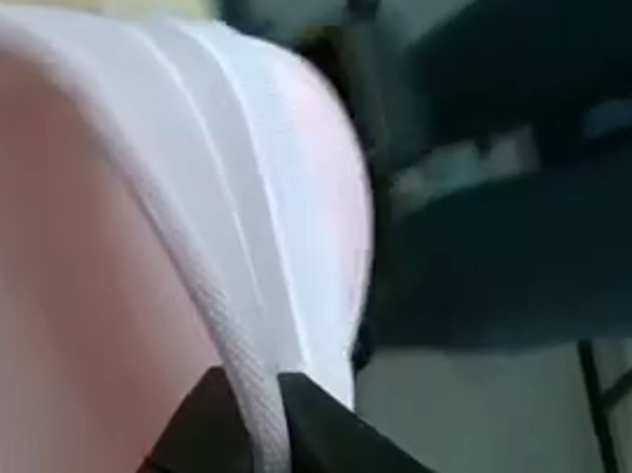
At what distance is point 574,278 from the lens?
685 mm

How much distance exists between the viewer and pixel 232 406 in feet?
0.292

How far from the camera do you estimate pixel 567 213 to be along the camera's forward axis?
68.2 cm

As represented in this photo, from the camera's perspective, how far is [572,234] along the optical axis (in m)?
0.679

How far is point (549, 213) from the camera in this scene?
69.2cm

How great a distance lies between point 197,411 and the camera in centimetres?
8.8

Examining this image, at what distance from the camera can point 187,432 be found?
81 mm
